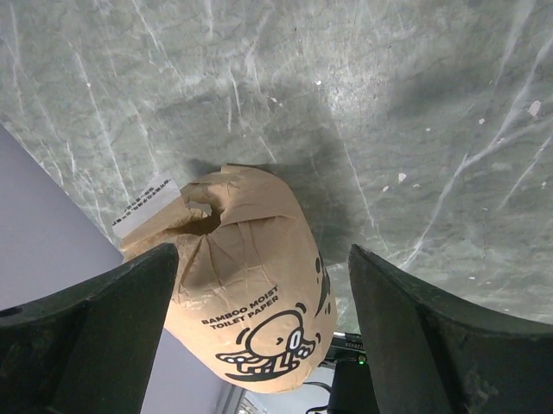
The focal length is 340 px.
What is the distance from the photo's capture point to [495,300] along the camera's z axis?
24.5 cm

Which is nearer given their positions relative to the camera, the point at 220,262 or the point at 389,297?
the point at 389,297

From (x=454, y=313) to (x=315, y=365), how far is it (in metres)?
0.151

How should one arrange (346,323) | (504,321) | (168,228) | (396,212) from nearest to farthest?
(504,321)
(168,228)
(396,212)
(346,323)

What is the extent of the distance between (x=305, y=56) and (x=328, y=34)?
1.5 centimetres

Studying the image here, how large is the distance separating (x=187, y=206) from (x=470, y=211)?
0.162 m

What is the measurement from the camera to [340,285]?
0.295 meters

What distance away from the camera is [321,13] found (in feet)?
0.475

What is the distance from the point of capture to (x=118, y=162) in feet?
0.878

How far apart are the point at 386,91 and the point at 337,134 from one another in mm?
35

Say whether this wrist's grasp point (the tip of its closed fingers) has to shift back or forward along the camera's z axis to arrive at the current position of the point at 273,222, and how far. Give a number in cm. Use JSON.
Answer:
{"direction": "forward", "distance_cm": 2.8}

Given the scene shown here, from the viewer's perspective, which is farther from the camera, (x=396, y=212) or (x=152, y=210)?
(x=396, y=212)

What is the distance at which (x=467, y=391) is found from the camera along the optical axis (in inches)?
2.71

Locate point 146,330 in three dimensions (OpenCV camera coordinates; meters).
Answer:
(-0.041, 0.039, 0.106)

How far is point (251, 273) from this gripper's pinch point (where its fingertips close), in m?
0.023

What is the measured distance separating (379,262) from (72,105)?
234 mm

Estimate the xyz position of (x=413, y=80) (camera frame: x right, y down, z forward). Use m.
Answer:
(0.063, -0.059, 0.153)

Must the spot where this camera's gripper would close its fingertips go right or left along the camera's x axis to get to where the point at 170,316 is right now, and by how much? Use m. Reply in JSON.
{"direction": "left", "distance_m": 0.054}

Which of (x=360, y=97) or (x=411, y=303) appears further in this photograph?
(x=360, y=97)

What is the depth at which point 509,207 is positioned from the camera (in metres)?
0.185

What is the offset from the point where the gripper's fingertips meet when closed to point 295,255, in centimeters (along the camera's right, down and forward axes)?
(0.9, 0.6, 3.1)

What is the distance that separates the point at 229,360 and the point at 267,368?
2.2cm

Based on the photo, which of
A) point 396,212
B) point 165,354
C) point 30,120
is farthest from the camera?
point 165,354

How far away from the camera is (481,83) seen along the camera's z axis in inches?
5.70

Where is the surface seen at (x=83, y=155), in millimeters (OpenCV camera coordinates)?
(-157, -44, 275)

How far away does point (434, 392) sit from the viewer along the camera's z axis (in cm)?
7.9

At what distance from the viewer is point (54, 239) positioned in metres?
0.344
